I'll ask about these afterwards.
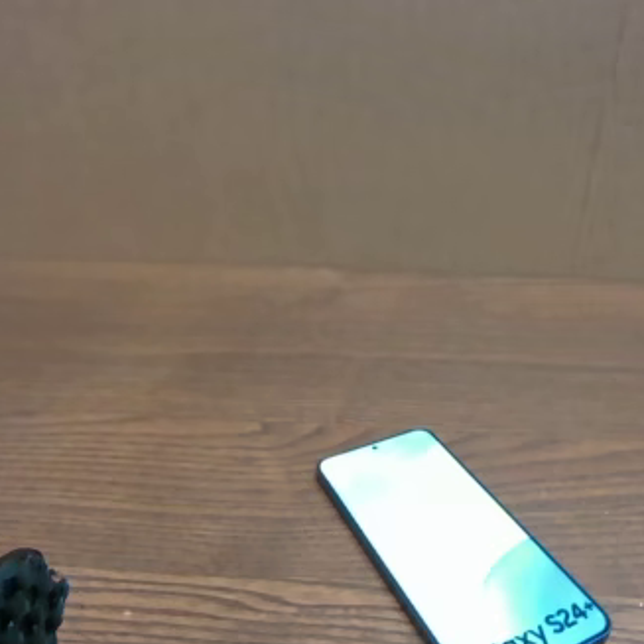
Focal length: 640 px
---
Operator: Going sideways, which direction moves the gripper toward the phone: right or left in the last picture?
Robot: right
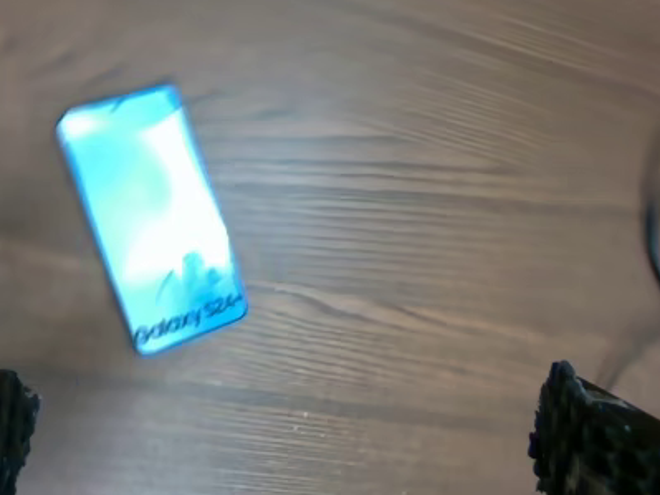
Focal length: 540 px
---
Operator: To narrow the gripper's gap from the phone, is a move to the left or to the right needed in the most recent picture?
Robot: left
